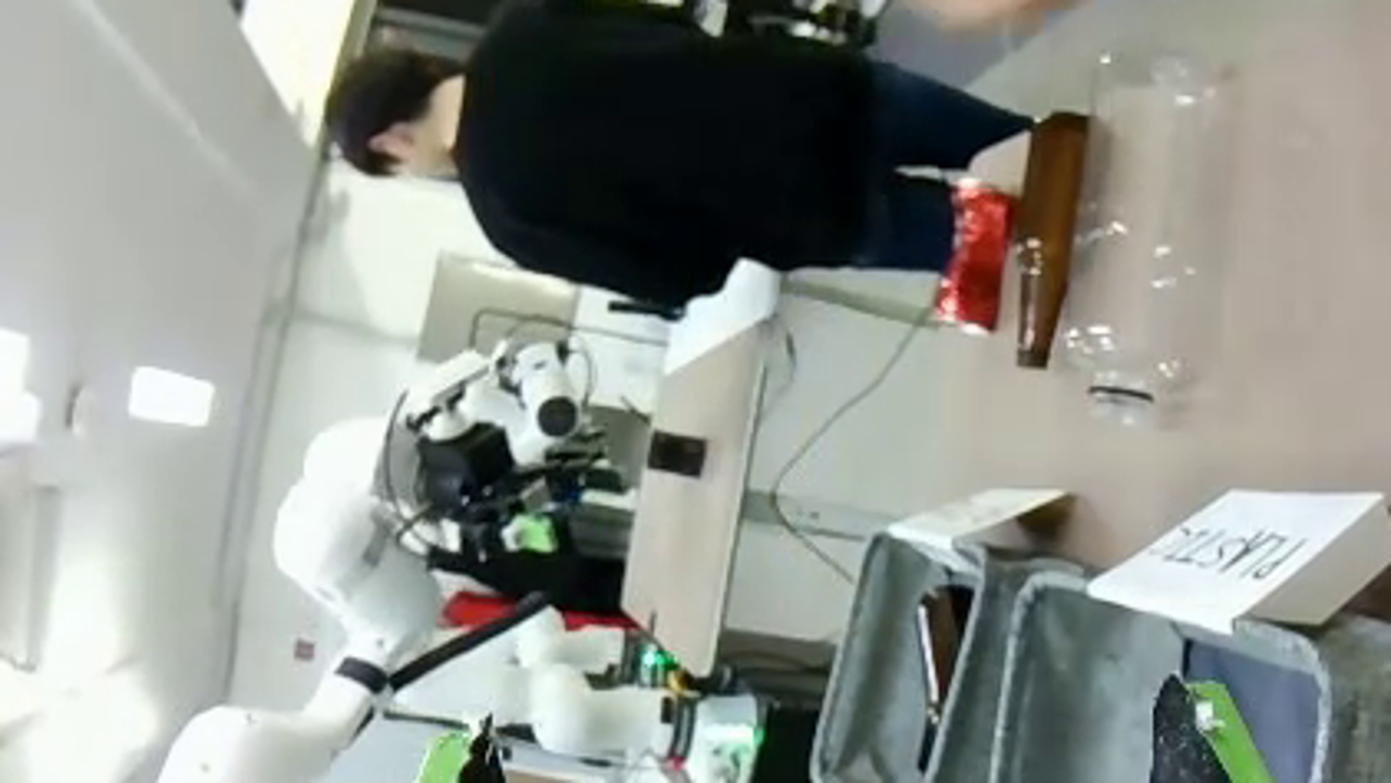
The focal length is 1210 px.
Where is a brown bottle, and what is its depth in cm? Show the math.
Pixel: (1049, 216)
Endpoints: (1025, 368), (1062, 113)
Size in the image = sqrt((1062 - 1025)**2 + (368 - 113)**2) = 258 px
Physical size ~ 19.7 cm
Depth = focal length * physical size / size in the image = 1210 * 19.7 / 258 = 92.4 cm
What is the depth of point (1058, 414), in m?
0.877
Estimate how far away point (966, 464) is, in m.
1.037
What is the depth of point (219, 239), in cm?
410.4
